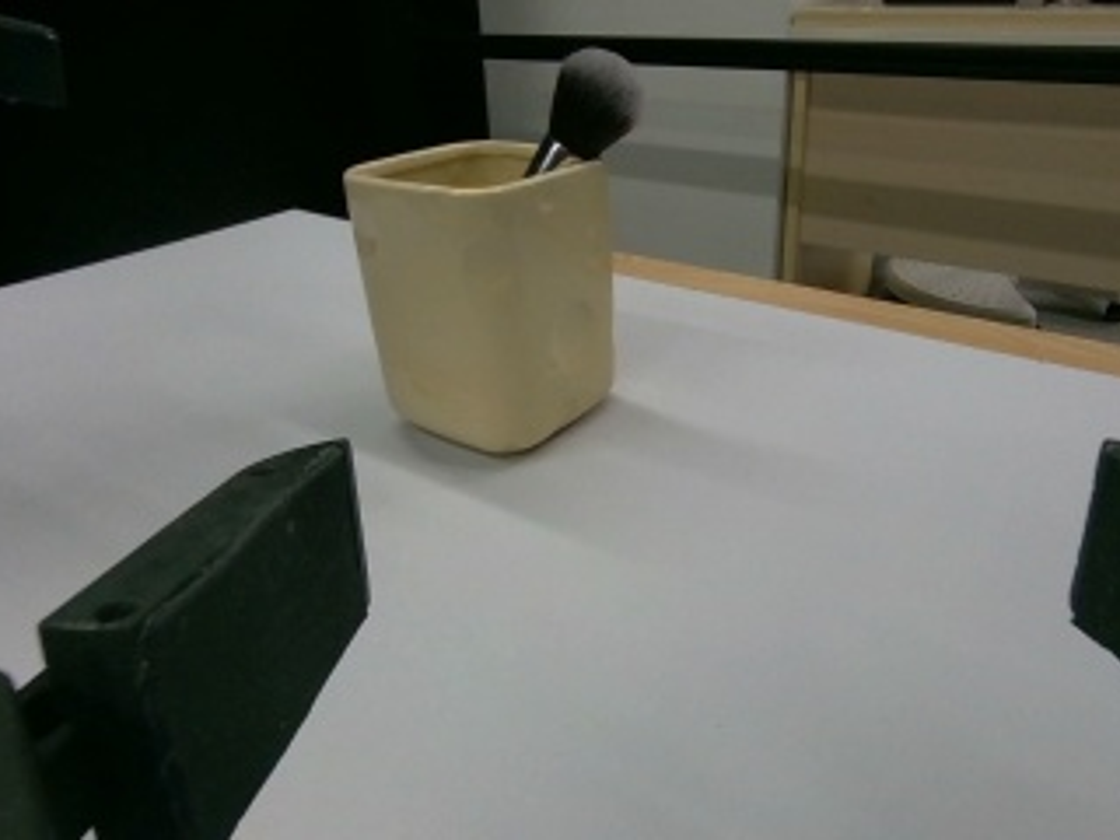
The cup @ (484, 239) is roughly 98 millimetres across.
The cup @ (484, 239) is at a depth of 260 millimetres.
